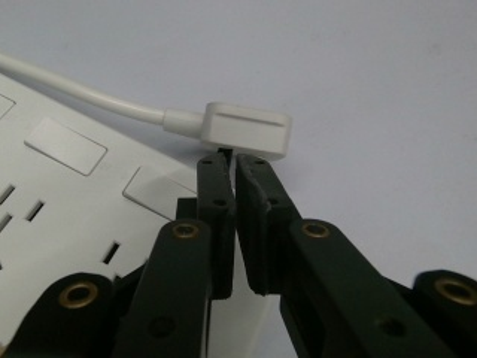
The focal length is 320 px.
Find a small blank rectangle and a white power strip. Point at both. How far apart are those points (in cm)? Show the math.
Small blank rectangle: pixel (54, 139), depth ≈ 12.6 cm
White power strip: pixel (33, 197), depth ≈ 11.6 cm
Difference across the image ≈ 2.2 cm
Depth difference = 12.6 − 11.6 = 1.0 cm
Straight-line distance = √(difference across the image² + depth difference²) = √(2.2² + 1.0²) = 2.4 cm
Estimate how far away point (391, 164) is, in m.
0.168
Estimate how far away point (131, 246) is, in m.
0.112
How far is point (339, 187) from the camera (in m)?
0.159
